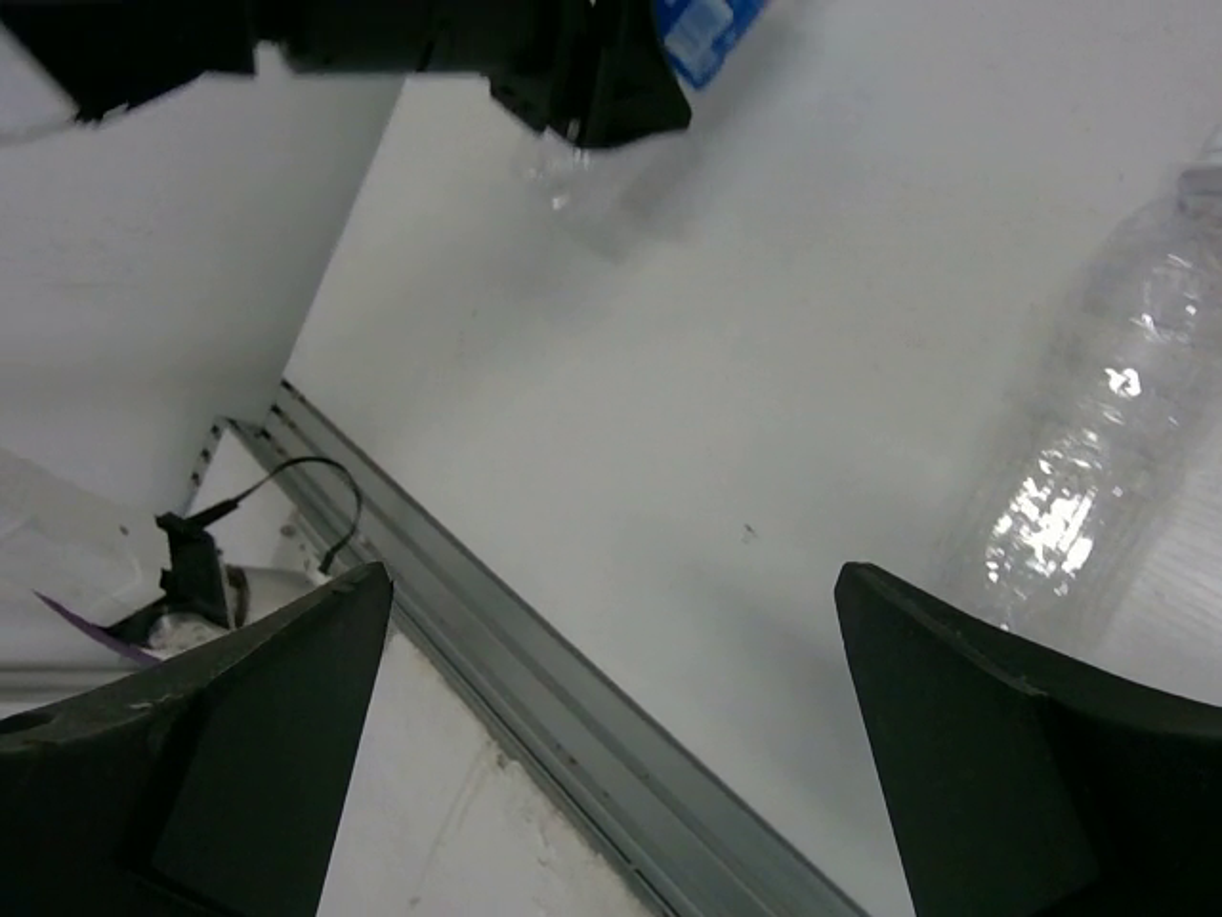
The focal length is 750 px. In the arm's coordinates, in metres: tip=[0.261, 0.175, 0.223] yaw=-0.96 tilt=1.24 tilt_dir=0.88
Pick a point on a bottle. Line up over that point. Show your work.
Bottle: at (1045, 545)
Going straight down, the gripper lands at: (952, 640)
Error right in the image ≈ 0.042 m
Error up in the image ≈ 0.035 m
Image right, in the arm's axes = (cos(yaw), sin(yaw)) = (cos(-0.96), sin(-0.96)) = (0.574, -0.819)
Image up, in the arm's axes = (-sin(yaw), cos(yaw)) = (0.819, 0.574)
Move = error right × image right + error up × image up = 0.042 × (0.574, -0.819) + 0.035 × (0.819, 0.574) = (0.053, -0.014) m
Goal = tip + move = (0.261, 0.175) + (0.053, -0.014) = (0.314, 0.161) m
Length of the move = √(0.053² + (-0.014)²) = 0.055 m
Already lined up (within 0.02 m)? 0.055 ≥ 0.02, so no
